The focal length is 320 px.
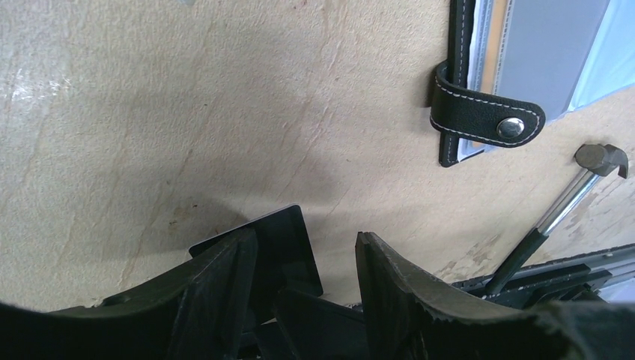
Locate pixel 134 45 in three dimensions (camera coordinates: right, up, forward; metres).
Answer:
(-0.054, 0.039, 0.091)

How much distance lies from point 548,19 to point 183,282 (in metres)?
0.170

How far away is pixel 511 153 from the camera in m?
0.201

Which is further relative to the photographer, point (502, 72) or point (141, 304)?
point (502, 72)

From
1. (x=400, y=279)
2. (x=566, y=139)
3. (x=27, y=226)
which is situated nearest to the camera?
(x=400, y=279)

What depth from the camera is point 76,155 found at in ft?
0.334

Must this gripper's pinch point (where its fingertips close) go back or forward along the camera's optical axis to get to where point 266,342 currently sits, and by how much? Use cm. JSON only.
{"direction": "forward", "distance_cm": 4.8}

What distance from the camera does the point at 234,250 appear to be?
0.113 metres

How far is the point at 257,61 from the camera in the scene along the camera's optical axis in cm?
10.7

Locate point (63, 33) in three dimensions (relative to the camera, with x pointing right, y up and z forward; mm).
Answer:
(-68, 39, 83)

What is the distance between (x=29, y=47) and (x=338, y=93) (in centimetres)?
9.3

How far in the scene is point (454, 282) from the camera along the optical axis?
28.7cm

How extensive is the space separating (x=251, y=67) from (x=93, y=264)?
0.101 meters

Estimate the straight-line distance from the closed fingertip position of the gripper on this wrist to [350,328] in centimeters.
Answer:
4.9

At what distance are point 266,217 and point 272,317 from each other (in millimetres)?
84

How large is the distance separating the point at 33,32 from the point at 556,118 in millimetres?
229

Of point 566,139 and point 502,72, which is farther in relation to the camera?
point 566,139

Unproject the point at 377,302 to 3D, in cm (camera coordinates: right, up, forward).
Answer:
(1.7, -3.6, 9.7)

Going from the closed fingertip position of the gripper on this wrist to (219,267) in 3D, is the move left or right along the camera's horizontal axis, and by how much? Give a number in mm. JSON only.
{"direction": "left", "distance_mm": 23}

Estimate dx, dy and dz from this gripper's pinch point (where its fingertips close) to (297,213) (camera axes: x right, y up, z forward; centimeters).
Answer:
(-0.4, 0.9, 0.8)

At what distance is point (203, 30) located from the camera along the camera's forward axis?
0.096 metres

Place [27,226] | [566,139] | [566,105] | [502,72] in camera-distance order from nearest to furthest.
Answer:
[27,226]
[502,72]
[566,105]
[566,139]

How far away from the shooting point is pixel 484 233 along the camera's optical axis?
25.2 centimetres

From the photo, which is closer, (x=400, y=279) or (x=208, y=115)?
(x=400, y=279)

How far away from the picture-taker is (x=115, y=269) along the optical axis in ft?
0.438

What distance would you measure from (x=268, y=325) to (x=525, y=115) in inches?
6.98

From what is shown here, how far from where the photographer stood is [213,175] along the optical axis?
126 mm
